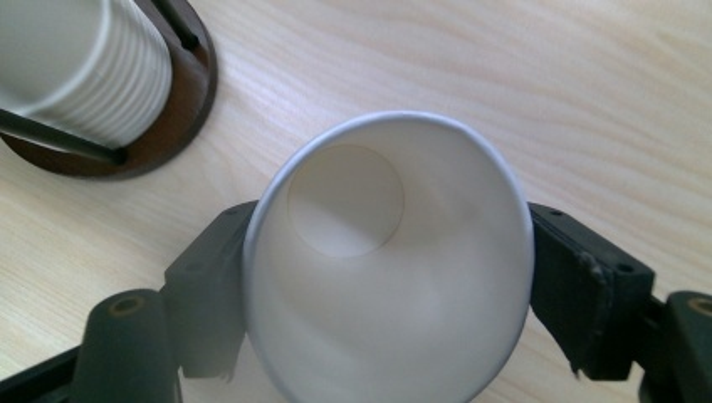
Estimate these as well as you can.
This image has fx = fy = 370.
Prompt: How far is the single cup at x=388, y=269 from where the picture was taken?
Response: It's roughly 14.4 centimetres from the lens.

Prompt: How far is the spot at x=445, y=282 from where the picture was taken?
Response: It's roughly 10.8 centimetres from the lens.

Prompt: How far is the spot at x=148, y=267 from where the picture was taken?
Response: It's roughly 17.4 centimetres from the lens.

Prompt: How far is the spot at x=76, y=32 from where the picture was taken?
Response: It's roughly 11.6 centimetres from the lens.

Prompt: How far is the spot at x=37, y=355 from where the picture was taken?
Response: It's roughly 16.9 centimetres from the lens.

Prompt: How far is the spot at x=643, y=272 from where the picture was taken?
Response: It's roughly 6.3 centimetres from the lens.

